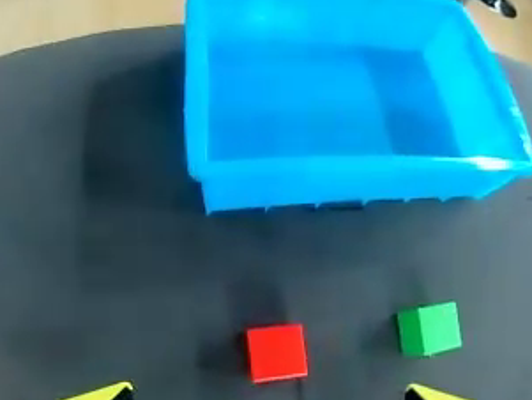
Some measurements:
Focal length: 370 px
[request] open gripper how much for the red cube at x=276, y=353?
(A) 0.010 metres (B) 0.018 metres (C) 0.034 metres
[reply] C
[request] Need the closer of the empty box and the green cube at x=428, y=328 to the camera.
(A) the green cube (B) the empty box
[reply] A
[request] Estimate depth: the red cube at x=276, y=353.
(A) 0.385 metres (B) 0.195 metres
[reply] B
[request] What's the spatial distance between the green cube at x=428, y=328 and the empty box at x=340, y=89?
(A) 0.192 metres (B) 0.394 metres
[reply] A
